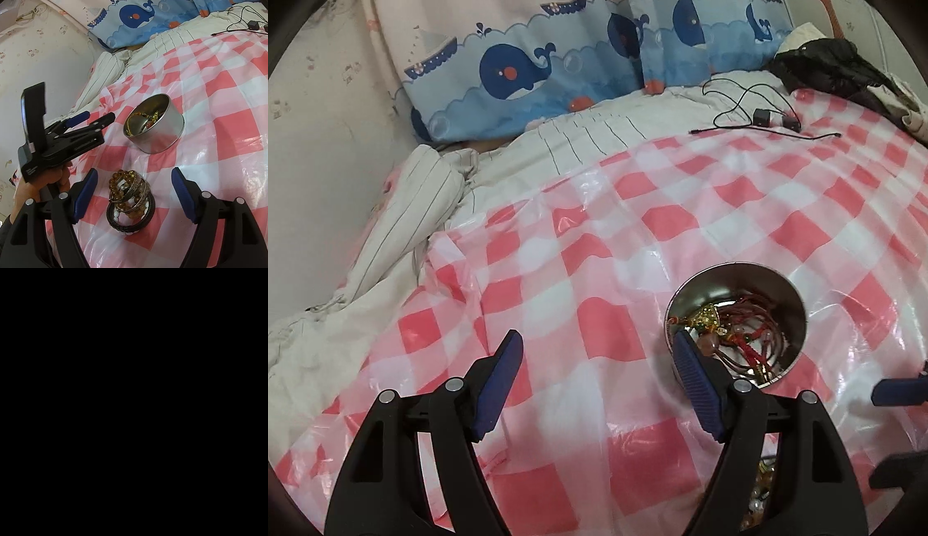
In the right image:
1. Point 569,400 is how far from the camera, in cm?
Approx. 15.1 centimeters.
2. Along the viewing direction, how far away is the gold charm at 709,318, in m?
Approx. 0.178 meters.
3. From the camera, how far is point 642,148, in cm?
Approx. 41.7 centimeters.
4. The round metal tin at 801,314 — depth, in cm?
Approx. 12.2 centimeters.
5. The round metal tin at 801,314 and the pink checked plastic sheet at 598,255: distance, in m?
Approx. 0.190 meters.
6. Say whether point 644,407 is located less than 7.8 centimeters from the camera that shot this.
No.
